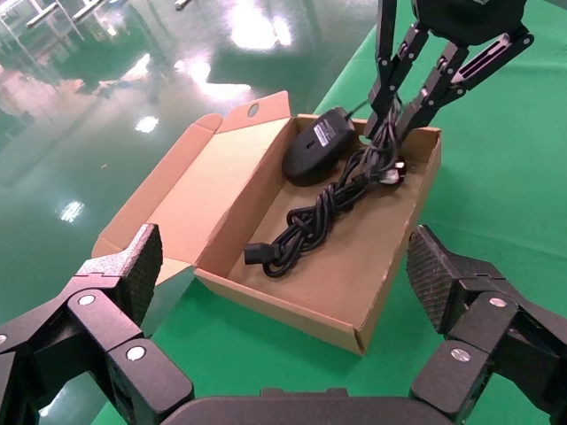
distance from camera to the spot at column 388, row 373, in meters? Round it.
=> 0.33 m
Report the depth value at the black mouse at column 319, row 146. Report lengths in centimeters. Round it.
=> 44 cm
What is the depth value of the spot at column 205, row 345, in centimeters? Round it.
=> 39 cm
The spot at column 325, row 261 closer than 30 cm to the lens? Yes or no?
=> No
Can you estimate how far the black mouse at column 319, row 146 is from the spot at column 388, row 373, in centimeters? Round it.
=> 24 cm
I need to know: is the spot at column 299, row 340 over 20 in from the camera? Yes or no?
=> No
